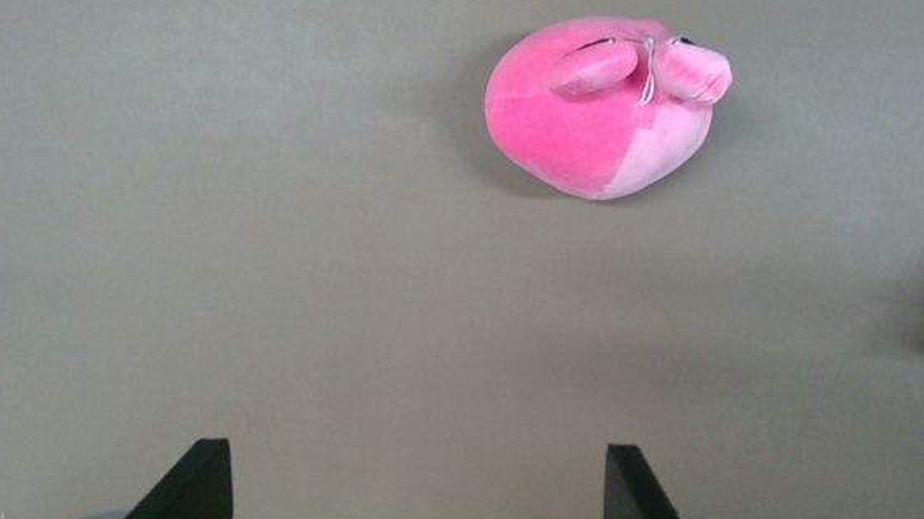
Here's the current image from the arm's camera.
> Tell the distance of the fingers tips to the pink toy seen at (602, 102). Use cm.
~35.8 centimeters
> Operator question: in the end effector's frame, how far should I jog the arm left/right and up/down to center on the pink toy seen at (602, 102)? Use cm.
11.4 centimeters right, then 13.9 centimeters up
